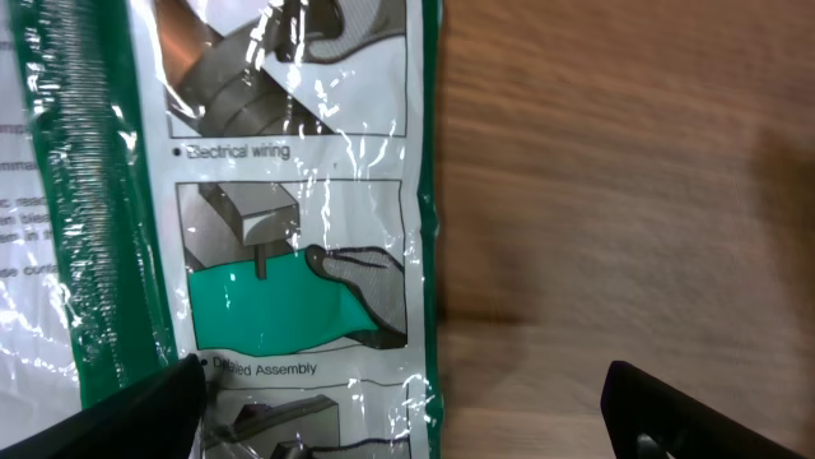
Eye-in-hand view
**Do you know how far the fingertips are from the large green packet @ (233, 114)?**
Distance is 71 millimetres.

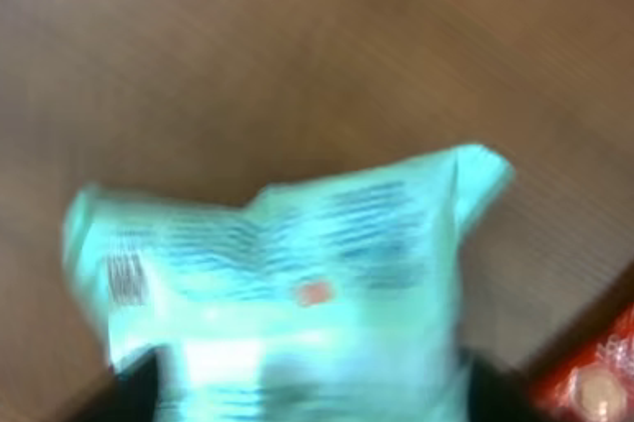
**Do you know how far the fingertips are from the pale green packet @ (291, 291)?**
Distance is 52 millimetres.

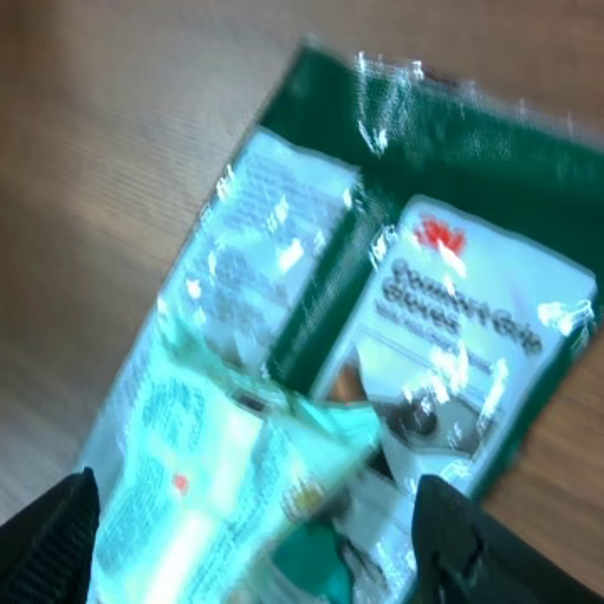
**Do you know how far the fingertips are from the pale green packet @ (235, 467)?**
Distance is 65 millimetres.

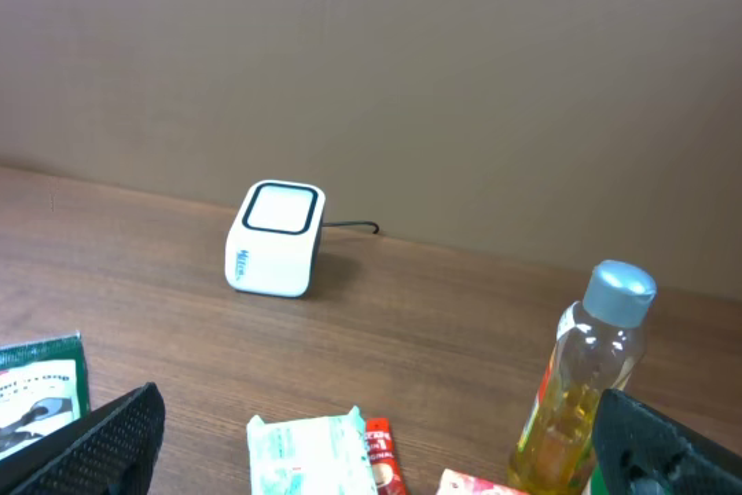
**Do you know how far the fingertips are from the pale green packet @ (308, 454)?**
Distance is 195 millimetres.

